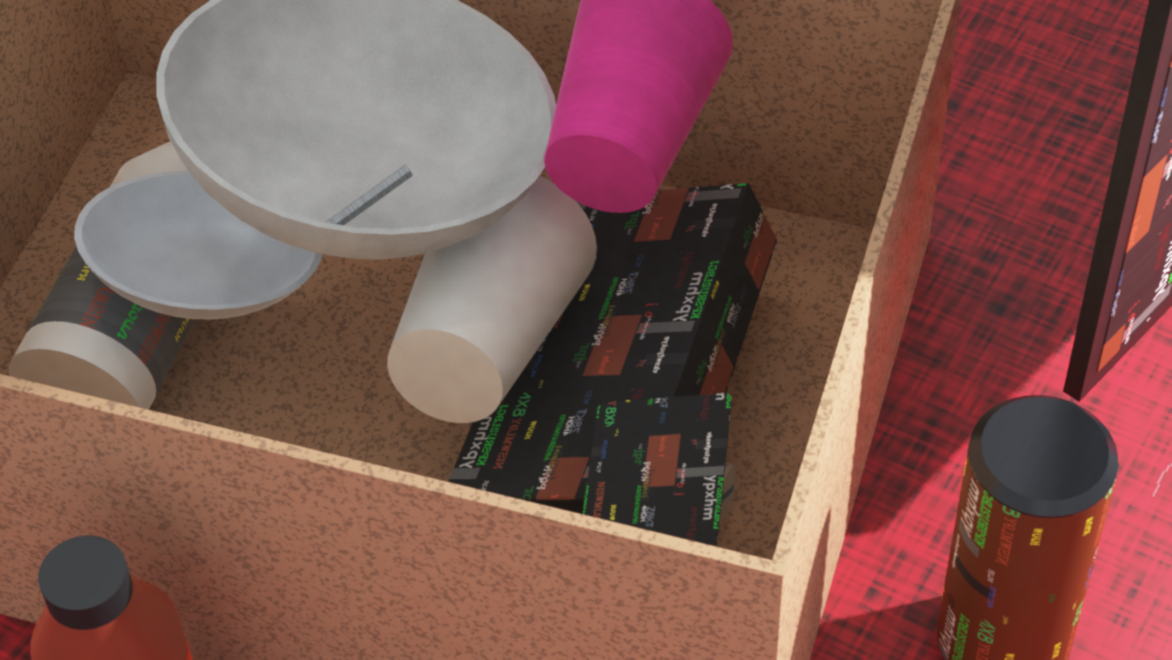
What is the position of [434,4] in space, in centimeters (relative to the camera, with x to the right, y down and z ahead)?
(-6.3, -13.6, 99.5)

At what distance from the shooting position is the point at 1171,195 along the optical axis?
0.87 meters

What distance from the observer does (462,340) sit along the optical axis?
91.1 cm

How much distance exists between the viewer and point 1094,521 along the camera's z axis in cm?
84.4

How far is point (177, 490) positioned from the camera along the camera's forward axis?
84.7 centimetres

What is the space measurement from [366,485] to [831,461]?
0.553 feet

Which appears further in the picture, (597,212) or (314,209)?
(597,212)

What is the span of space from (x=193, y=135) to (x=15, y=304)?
0.563 ft

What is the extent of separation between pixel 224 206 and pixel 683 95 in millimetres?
182

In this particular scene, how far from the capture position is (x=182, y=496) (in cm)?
84.9

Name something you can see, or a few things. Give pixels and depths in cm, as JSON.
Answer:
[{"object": "cup", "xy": [632, 96], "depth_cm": 91.1}, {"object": "bowl", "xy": [185, 250], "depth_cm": 100.6}]

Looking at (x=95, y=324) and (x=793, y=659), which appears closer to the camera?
(x=793, y=659)

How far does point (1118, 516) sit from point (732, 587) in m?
0.26

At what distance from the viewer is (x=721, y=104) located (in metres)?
1.05

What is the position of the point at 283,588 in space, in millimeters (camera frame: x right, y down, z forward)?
(-112, 96, 880)

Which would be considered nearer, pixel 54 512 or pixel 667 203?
pixel 54 512

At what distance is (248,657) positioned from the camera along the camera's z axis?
3.060 feet

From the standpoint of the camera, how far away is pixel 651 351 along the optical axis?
0.96 meters
